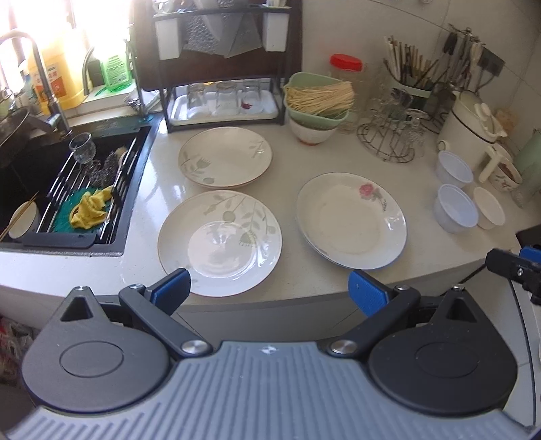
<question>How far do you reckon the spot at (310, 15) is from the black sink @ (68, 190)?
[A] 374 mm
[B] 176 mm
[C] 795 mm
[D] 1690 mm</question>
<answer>[C] 795 mm</answer>
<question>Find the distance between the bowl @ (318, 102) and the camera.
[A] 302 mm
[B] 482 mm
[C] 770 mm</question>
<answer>[B] 482 mm</answer>
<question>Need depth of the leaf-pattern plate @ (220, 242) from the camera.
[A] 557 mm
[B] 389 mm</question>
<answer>[B] 389 mm</answer>
